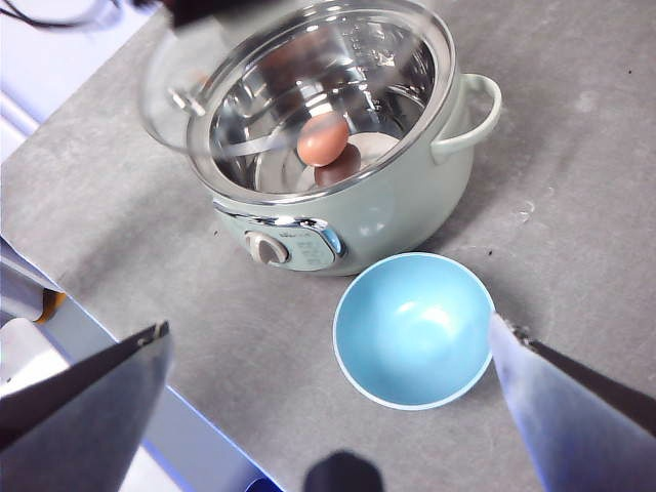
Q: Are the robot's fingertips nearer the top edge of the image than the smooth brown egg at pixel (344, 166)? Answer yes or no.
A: No.
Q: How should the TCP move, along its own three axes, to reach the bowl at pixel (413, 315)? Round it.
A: 3 in to the right, then 5 in down, then 9 in forward.
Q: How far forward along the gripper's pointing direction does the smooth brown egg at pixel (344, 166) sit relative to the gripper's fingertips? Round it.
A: 13 in.
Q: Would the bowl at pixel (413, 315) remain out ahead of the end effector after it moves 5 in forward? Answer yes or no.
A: Yes.
